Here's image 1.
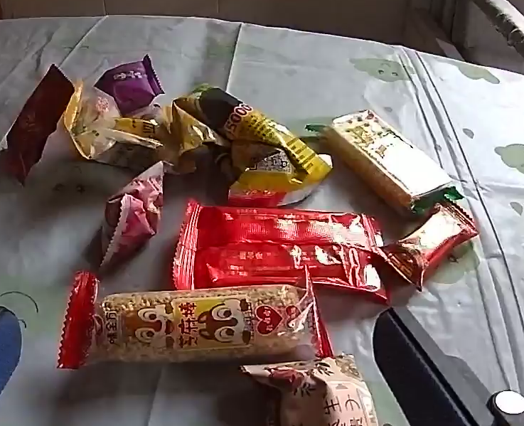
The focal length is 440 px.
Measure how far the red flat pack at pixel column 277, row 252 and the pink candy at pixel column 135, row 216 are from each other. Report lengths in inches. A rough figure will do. 3 in
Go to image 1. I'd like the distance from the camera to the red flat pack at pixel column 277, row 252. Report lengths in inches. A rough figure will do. 9 in
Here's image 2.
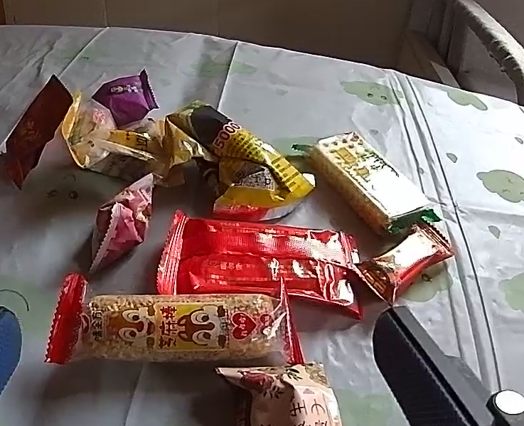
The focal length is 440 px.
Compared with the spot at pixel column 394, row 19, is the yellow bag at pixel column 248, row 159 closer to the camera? Yes
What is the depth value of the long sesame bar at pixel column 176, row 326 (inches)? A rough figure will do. 7 in
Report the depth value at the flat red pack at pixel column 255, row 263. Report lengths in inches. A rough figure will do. 9 in
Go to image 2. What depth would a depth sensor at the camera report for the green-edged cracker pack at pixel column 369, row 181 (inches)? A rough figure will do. 12 in
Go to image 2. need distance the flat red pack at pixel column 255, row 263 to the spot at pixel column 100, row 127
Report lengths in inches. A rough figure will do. 5 in
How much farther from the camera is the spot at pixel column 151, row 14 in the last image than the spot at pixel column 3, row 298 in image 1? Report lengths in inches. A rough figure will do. 43 in
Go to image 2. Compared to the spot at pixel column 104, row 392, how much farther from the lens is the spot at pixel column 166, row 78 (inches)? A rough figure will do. 8 in
